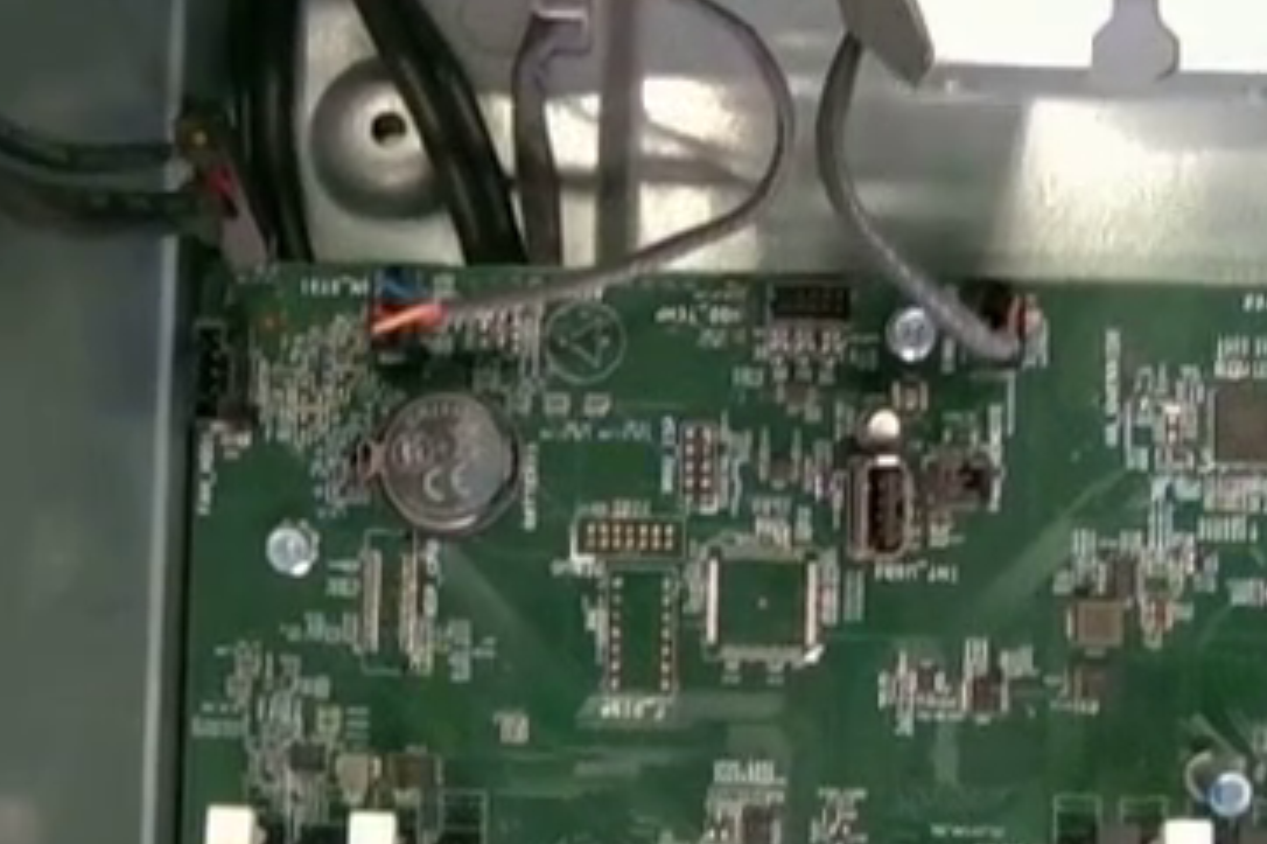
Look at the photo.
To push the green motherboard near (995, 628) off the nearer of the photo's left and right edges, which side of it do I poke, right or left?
Left.
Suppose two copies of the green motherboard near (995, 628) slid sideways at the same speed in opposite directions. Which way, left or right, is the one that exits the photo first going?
Right.
